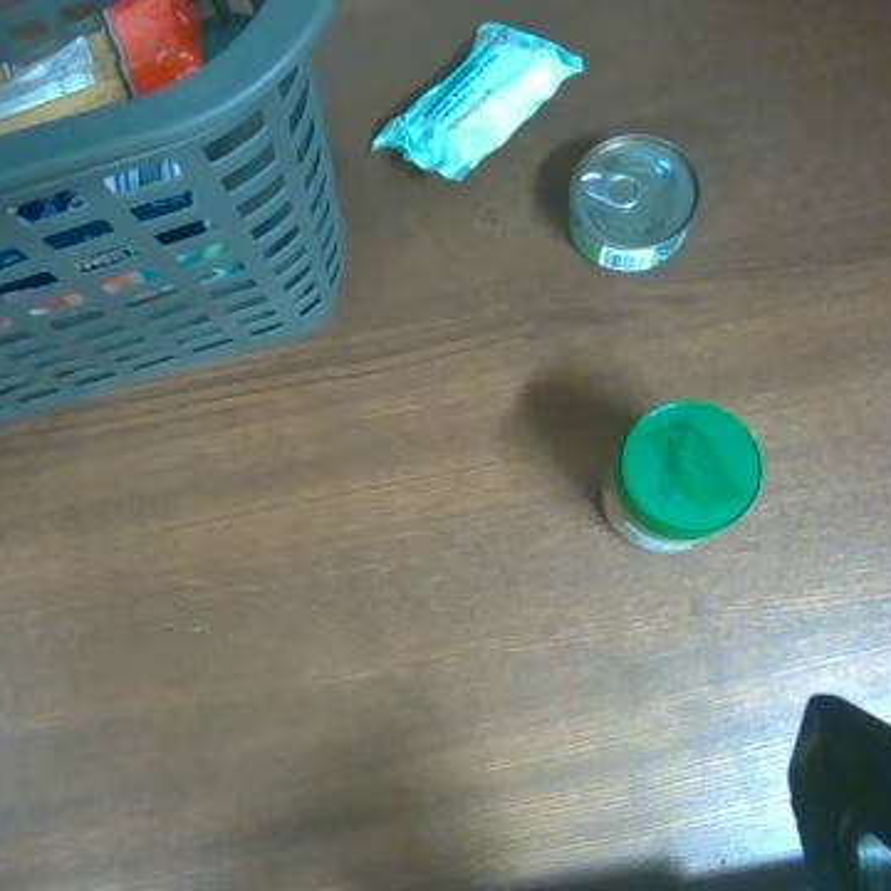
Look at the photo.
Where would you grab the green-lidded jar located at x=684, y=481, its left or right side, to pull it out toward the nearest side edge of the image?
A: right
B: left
A: right
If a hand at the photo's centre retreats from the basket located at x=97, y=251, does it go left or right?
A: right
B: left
A: right
